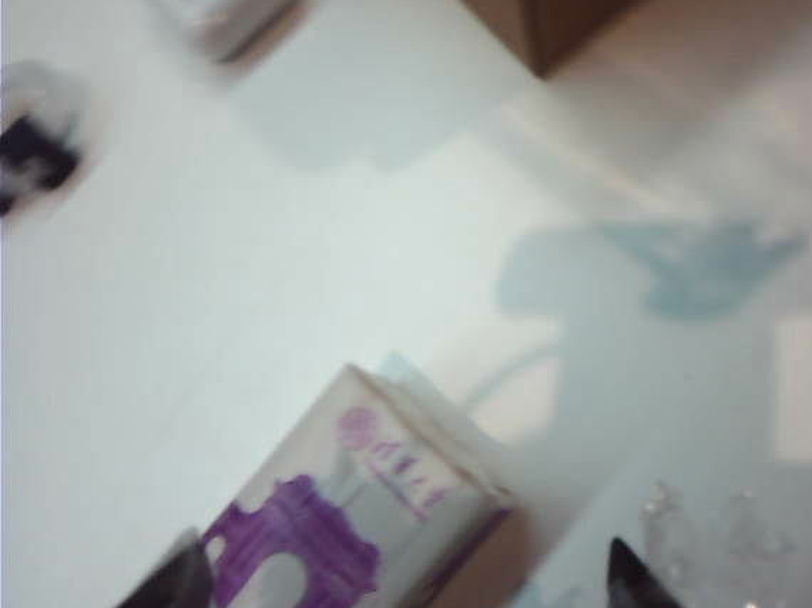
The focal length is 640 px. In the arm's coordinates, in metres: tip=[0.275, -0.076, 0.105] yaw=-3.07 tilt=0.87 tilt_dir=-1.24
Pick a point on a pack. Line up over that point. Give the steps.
Pack: at (358, 524)
Spot straight below the gripper: (519, 548)
Error right in the picture ≈ -0.029 m
Error up in the picture ≈ 0.005 m
Picture right, in the arm's axes = (cos(yaw), sin(yaw)) = (cos(-3.07), sin(-3.07)) = (-0.997, -0.072)
Picture up, in the arm's axes = (-sin(yaw), cos(yaw)) = (0.072, -0.997)
Move = error right × picture right + error up × picture up = -0.029 × (-0.997, -0.072) + 0.005 × (0.072, -0.997) = (0.029, -0.003) m
Target = tip + move = (0.275, -0.076) + (0.029, -0.003) = (0.304, -0.079) m
Length of the move = √(0.029² + (-0.003)²) = 0.029 m
Lined up before the move (within 0.02 m)? 0.029 ≥ 0.02, so no
